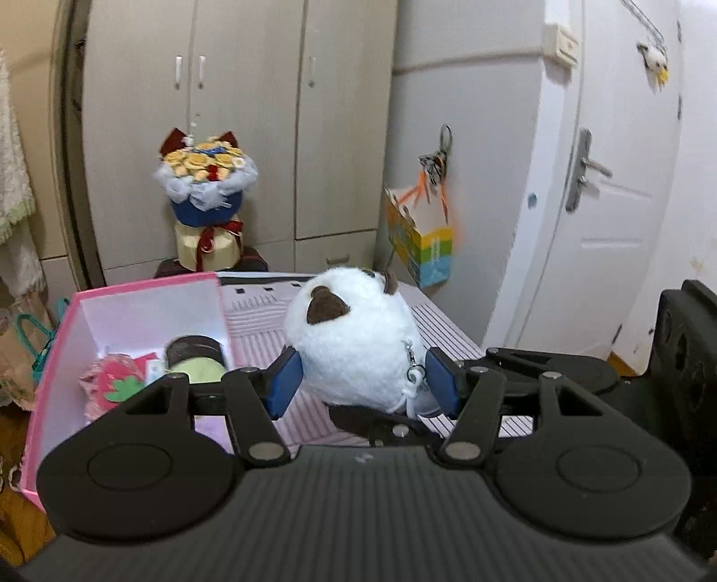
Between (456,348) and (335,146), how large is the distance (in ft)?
2.774

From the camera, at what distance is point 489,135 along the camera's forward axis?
740 millimetres

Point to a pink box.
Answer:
[58, 358]

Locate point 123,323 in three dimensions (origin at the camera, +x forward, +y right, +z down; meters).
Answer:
(0.354, -0.312, 0.061)

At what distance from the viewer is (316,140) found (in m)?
1.041

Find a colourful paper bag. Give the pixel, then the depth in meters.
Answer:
[424,241], 0.856 meters

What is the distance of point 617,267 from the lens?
0.959 meters

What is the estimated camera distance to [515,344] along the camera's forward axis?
3.005 ft

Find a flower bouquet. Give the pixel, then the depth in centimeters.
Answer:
(204, 178), 69.0 centimeters

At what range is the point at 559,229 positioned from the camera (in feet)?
2.491

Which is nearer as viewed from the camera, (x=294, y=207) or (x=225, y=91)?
(x=225, y=91)

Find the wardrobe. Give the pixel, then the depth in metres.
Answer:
(251,111), 0.896 metres

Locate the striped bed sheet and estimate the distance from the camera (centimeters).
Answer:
(265,345), 45.2 centimeters

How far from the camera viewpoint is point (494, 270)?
0.797 meters

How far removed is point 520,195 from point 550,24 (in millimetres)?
414

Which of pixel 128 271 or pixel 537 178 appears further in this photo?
pixel 128 271

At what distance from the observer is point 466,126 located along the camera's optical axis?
0.811m

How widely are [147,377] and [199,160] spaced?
0.574 metres

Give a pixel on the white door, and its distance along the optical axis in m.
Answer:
[604, 182], 0.747 m

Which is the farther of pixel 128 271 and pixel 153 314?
pixel 128 271

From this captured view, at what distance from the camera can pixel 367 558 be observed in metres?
0.035

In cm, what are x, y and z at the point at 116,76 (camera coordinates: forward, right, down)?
(62.9, -70.3, -57.4)

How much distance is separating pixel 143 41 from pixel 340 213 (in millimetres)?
923
